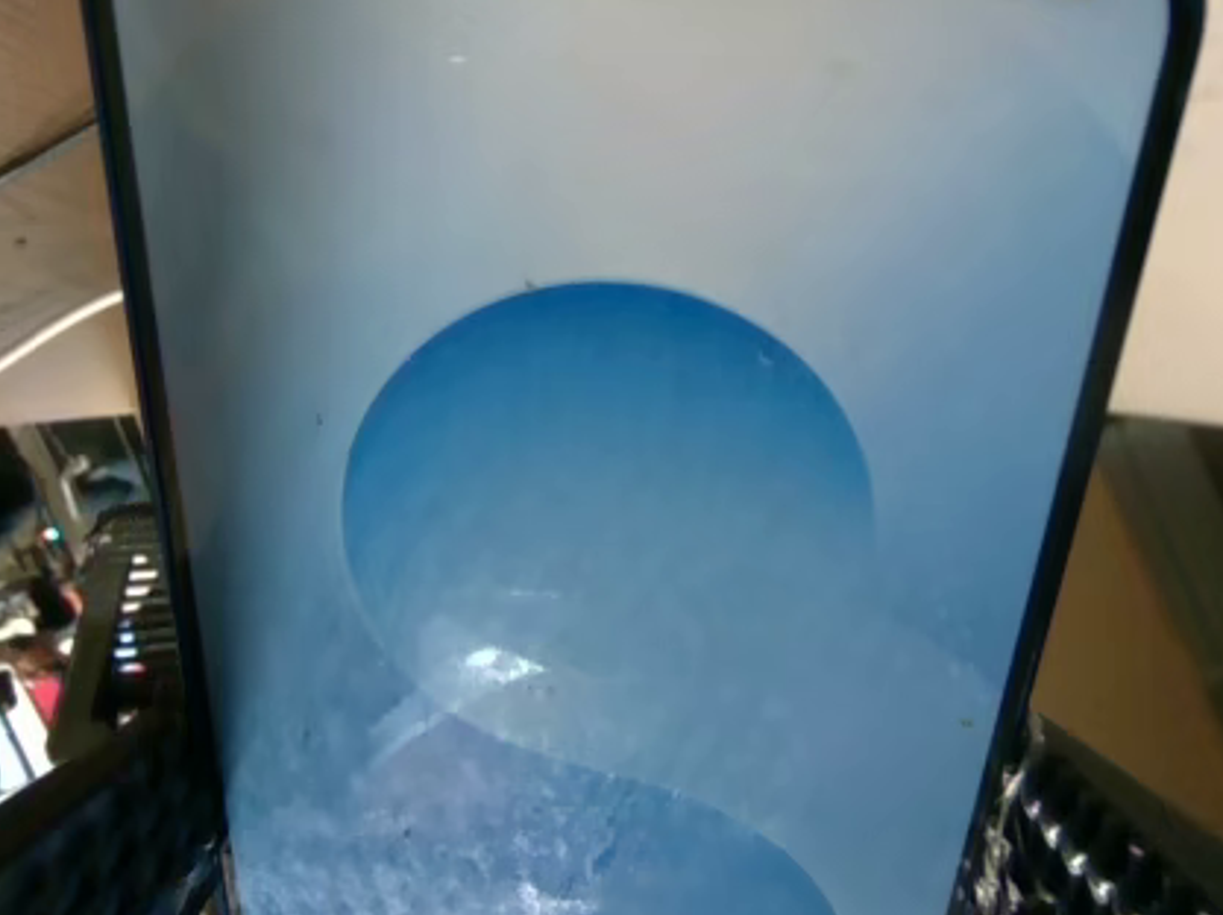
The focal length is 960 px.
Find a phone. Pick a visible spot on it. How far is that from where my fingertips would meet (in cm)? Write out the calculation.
Where the fingertips would meet: pixel (595, 757), depth: about 9.5 cm
Phone: pixel (634, 189), depth: about 6.9 cm
Forward = object depth - fingertip depth = 6.9 - 9.5 = -2.6 cm
Right of the fingertips: about 0.3 cm
Down from the fingertips: about -5.0 cm
Distance = sqrt(forward^2 + right^2 + down^2) = sqrt((-2.6)^2 + 0.3^2 + (-5.0)^2) = 5.6 cm
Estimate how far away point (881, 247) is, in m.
0.07
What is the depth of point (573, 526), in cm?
7.9
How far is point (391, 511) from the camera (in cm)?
7.9
